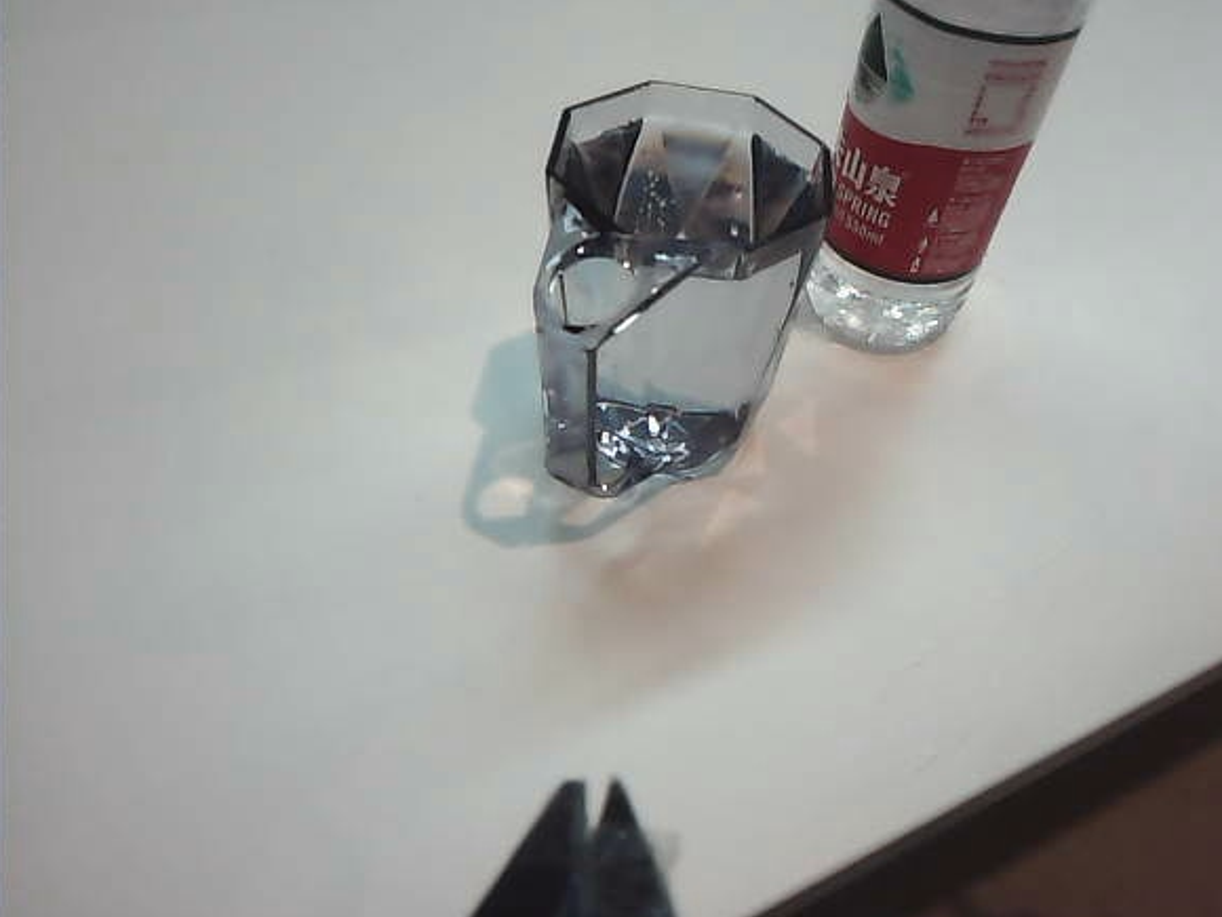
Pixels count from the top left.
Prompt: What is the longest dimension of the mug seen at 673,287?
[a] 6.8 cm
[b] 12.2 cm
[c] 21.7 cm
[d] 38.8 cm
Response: b

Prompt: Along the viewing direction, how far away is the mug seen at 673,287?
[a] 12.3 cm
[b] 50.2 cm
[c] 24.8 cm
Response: c

